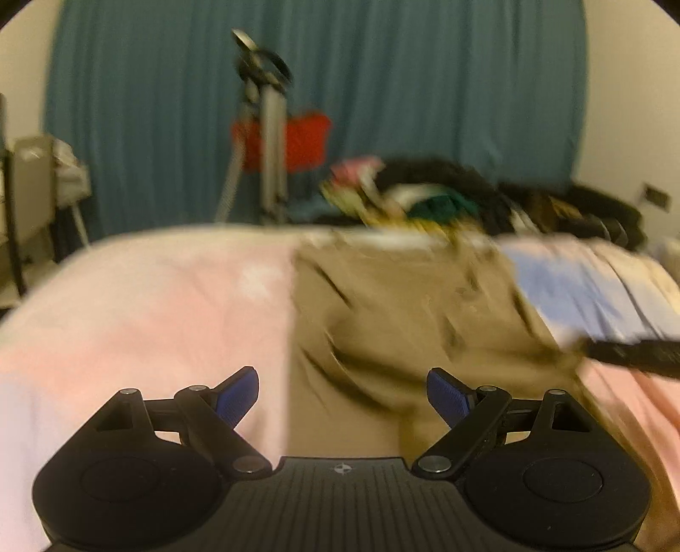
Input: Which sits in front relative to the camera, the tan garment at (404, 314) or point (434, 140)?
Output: In the depth comparison of the tan garment at (404, 314) and point (434, 140), the closer one is the tan garment at (404, 314).
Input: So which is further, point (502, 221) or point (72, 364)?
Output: Out of point (502, 221) and point (72, 364), the one further from the camera is point (502, 221).
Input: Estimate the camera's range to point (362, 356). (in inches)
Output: The estimated depth of point (362, 356) from the camera is 8.9 in.
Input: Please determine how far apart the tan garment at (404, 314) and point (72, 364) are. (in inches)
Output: The estimated distance from point (72, 364) to the tan garment at (404, 314) is 11.4 in.
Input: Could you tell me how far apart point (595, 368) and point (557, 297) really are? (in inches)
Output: The straight-line distance between point (595, 368) and point (557, 297) is 5.2 in.
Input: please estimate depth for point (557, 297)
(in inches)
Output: Looking through the camera, point (557, 297) is about 13.2 in away.
